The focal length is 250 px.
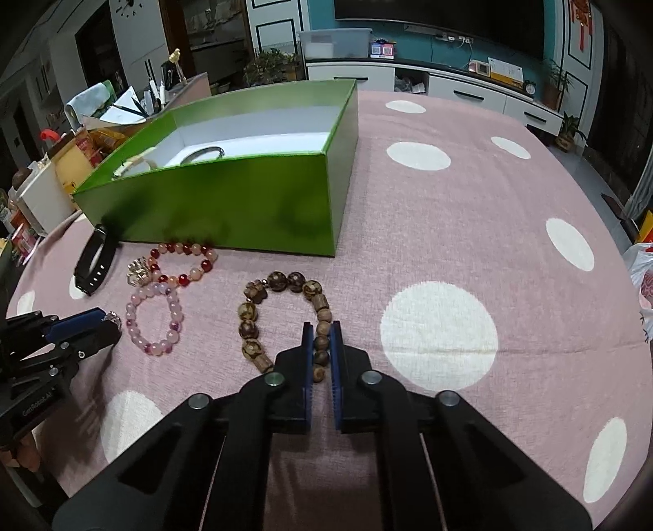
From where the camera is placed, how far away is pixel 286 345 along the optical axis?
0.129 m

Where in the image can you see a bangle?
[204, 153]

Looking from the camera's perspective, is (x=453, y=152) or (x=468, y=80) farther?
(x=468, y=80)

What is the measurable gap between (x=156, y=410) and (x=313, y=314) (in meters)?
0.114

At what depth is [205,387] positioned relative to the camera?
0.379ft

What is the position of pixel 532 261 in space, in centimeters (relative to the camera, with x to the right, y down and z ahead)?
(16.4, -0.3, 14.6)

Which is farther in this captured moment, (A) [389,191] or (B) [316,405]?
(A) [389,191]

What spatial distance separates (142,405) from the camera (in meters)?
0.106

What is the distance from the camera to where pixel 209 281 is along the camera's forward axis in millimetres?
160

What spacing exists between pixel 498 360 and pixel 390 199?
0.145m

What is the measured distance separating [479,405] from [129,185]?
0.847ft

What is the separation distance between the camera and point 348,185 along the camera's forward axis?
0.196m

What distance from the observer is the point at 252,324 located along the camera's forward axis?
0.132m

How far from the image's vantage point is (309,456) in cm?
9.2

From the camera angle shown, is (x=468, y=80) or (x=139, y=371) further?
(x=468, y=80)

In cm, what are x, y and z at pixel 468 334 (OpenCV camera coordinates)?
(8.3, 3.9, 12.1)

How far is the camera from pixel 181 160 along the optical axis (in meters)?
0.292

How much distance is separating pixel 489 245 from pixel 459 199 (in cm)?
5.5

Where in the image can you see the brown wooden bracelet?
(282,315)
